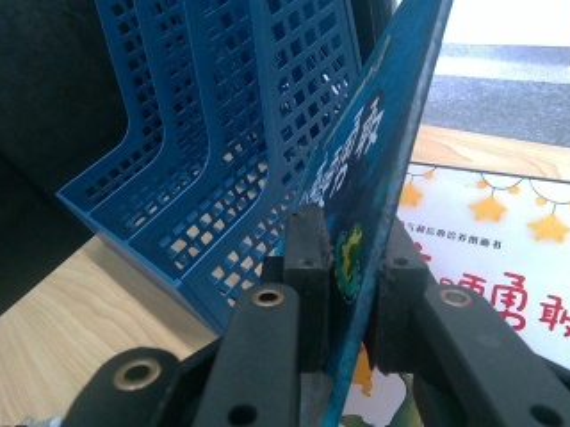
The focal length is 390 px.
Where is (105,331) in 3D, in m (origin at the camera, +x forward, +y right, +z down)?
(0.401, -0.181, 0.120)

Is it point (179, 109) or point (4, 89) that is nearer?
point (179, 109)

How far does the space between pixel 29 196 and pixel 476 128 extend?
1.452m

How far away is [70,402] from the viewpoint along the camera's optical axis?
35.6 cm

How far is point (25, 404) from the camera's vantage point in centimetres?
37.0

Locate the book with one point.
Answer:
(367, 184)

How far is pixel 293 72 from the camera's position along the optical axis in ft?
1.045

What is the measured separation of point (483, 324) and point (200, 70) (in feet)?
1.077

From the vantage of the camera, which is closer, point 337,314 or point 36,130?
point 337,314

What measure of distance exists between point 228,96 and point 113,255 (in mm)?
251

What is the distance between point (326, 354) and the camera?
0.083m

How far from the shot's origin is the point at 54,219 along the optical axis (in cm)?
114.4

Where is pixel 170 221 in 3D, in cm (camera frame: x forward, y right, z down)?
(36.4, -10.5, 0.7)

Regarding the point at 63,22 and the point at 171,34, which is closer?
the point at 171,34

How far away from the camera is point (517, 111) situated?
137.9 centimetres

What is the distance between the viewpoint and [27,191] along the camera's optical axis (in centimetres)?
106.9

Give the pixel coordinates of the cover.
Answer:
(374,150)

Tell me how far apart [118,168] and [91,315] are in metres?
0.177

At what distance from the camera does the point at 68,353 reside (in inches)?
15.64
